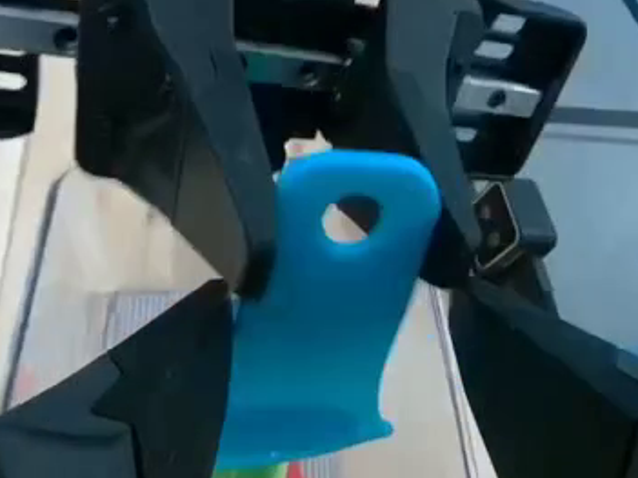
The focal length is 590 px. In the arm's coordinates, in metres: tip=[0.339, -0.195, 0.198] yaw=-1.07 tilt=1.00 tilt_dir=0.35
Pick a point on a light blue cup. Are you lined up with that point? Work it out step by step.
Light blue cup: at (326, 306)
Going straight down, the gripper lands at: (341, 305)
Error right in the image ≈ -0.005 m
Error up in the image ≈ -0.003 m
Image right, in the arm's axes = (cos(yaw), sin(yaw)) = (cos(-1.07), sin(-1.07)) = (0.480, -0.877)
Image up, in the arm's axes = (-sin(yaw), cos(yaw)) = (0.877, 0.480)
Move = error right · image right + error up · image up = -0.005 · (0.480, -0.877) + (-0.003) · (0.877, 0.480) = (-0.005, 0.003) m
Target = tip + move = (0.339, -0.195) + (-0.005, 0.003) = (0.334, -0.192) m
Distance to move = √((-0.005)² + 0.003²) = 0.006 m
Lined up (within 0.02 m)? 0.006 < 0.02, so yes
